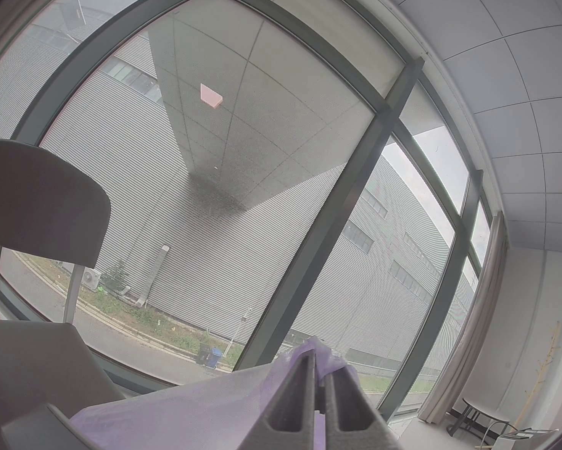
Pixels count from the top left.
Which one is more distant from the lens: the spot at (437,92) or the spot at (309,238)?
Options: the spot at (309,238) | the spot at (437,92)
the spot at (437,92)
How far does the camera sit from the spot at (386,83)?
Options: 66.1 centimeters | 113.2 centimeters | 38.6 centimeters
113.2 centimeters
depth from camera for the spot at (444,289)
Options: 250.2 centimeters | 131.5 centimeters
131.5 centimeters
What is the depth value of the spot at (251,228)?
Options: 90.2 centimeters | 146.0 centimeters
90.2 centimeters
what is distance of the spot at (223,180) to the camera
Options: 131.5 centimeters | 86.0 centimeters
86.0 centimeters
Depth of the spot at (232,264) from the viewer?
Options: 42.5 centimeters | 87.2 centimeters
87.2 centimeters
